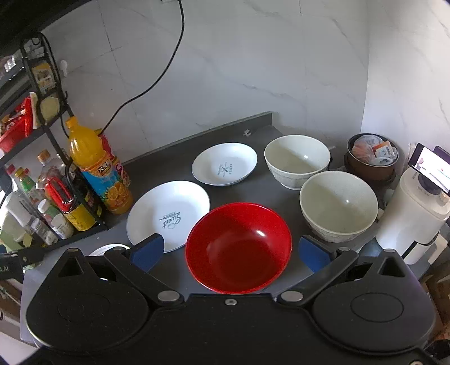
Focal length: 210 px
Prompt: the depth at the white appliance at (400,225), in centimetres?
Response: 42.9 cm

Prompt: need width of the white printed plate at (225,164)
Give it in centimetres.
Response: 17.2 cm

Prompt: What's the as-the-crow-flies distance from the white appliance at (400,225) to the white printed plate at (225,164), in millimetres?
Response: 533 mm

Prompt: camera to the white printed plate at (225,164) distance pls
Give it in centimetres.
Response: 57.4 cm

